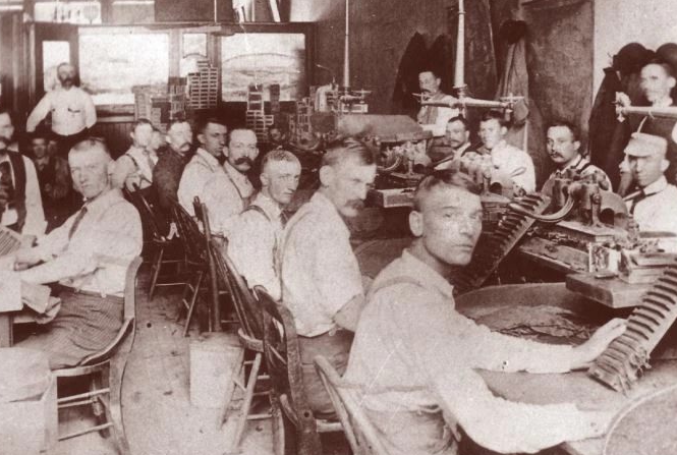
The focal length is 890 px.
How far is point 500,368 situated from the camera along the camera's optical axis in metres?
2.25

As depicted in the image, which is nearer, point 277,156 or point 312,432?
point 312,432

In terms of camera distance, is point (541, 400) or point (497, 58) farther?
point (497, 58)

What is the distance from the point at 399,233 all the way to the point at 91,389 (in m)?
1.66

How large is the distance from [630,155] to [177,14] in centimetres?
468

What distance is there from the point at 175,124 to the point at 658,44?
12.8 ft

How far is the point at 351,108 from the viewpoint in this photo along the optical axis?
19.3 ft

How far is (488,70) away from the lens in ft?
16.2

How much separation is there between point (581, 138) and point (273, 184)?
4.62 feet

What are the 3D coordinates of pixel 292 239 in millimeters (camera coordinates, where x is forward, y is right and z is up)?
(3394, -174, -46)

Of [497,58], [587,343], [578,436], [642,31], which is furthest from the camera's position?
[497,58]

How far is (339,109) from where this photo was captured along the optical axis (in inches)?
232

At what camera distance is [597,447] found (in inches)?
65.1

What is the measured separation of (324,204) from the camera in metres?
3.35

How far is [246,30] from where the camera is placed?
774 centimetres

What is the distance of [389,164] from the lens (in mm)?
5004

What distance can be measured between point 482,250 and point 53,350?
5.64 ft

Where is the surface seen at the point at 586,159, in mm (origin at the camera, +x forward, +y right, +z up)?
(3759, 1038, 285)

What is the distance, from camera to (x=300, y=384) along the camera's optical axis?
111 inches

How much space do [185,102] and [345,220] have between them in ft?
10.8

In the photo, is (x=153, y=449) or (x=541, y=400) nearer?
(x=541, y=400)

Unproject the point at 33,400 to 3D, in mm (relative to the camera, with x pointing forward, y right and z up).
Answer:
(2916, -1004, -569)

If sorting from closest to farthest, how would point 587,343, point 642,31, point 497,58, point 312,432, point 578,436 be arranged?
point 578,436
point 587,343
point 312,432
point 642,31
point 497,58
